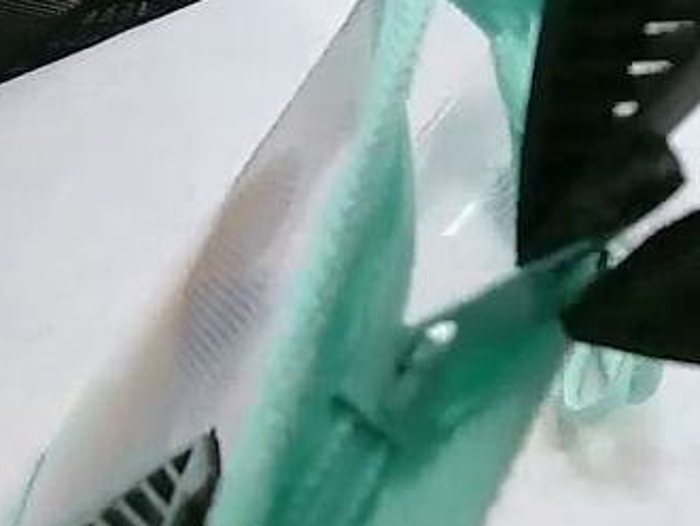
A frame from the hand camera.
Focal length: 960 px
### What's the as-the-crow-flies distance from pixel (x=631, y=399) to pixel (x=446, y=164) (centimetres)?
I'd say 11.1 centimetres.

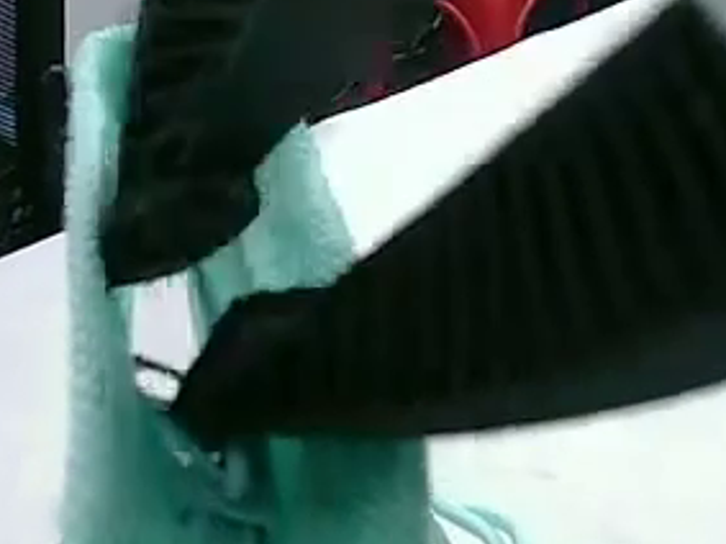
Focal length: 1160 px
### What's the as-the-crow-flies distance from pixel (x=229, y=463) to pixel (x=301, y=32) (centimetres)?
I'd say 4.5 centimetres.

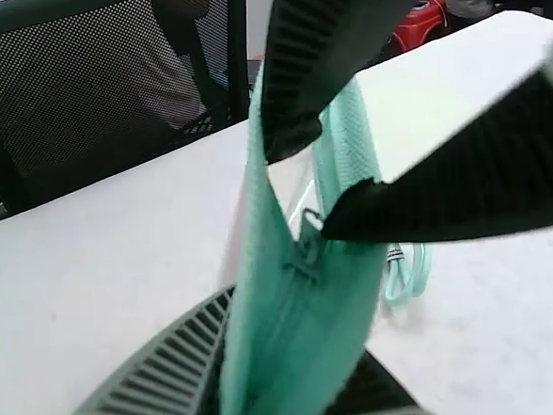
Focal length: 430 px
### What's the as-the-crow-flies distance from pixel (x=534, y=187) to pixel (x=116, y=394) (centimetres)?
I'd say 8.9 centimetres.

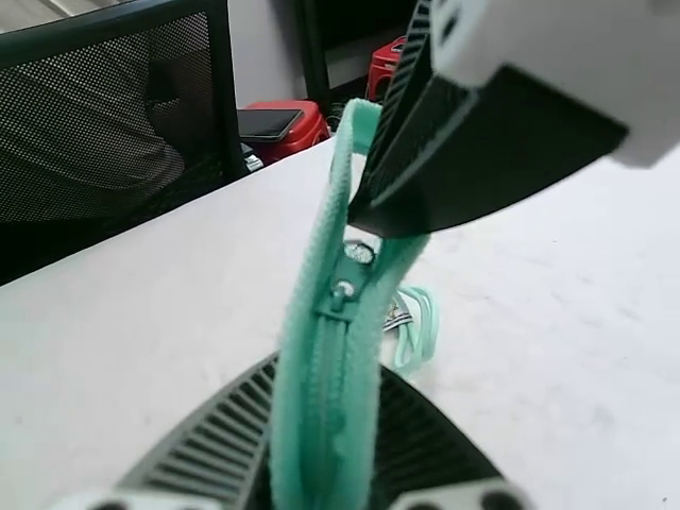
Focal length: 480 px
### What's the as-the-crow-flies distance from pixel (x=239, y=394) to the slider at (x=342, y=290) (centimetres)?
I'd say 3.1 centimetres.

